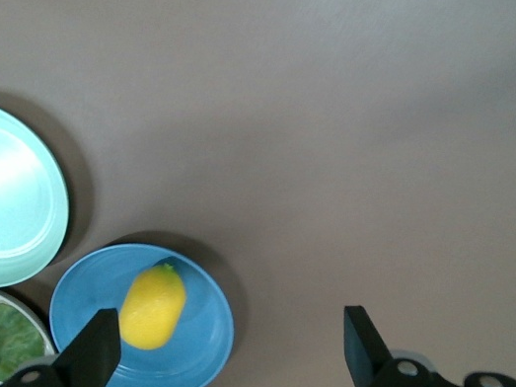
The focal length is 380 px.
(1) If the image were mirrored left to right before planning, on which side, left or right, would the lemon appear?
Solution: right
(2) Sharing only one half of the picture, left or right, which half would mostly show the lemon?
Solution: left
